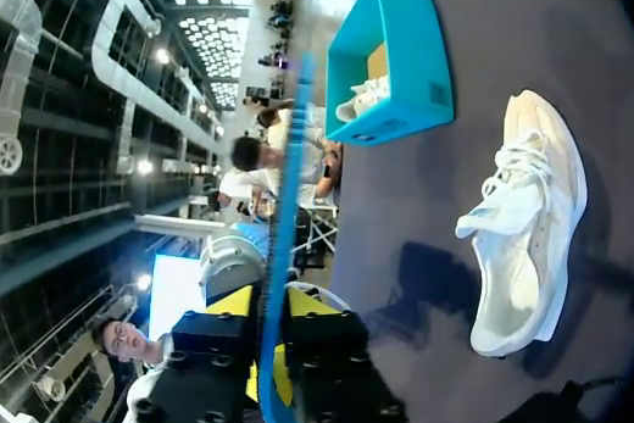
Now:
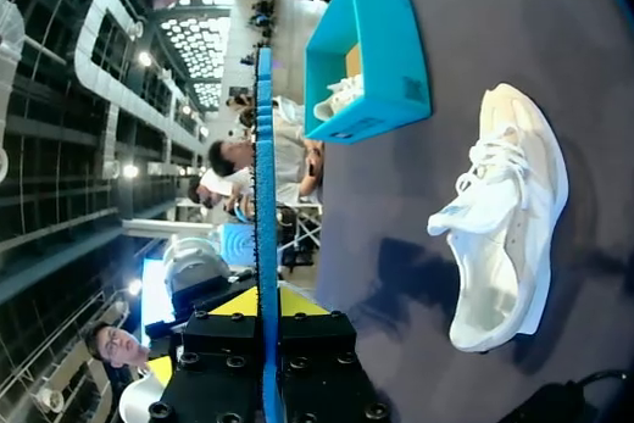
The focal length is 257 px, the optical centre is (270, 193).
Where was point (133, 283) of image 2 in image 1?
[142, 278]
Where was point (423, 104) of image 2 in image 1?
[447, 108]
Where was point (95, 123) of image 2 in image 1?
[111, 118]
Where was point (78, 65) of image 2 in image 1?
[95, 60]
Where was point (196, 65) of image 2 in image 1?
[214, 64]
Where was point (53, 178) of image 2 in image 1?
[67, 171]
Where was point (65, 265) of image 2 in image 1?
[75, 257]
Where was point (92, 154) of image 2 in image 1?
[107, 148]
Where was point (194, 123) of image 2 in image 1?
[210, 122]
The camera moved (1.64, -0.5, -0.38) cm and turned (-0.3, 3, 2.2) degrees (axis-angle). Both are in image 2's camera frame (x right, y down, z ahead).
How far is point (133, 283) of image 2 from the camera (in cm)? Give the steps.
Match in image 1: (142, 278)
Lens distortion: too large to triangulate
Depth ≈ 650.0 cm
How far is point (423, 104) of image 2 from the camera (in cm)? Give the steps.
Match in image 1: (447, 108)
Lens distortion: too large to triangulate
Depth ≈ 36.3 cm
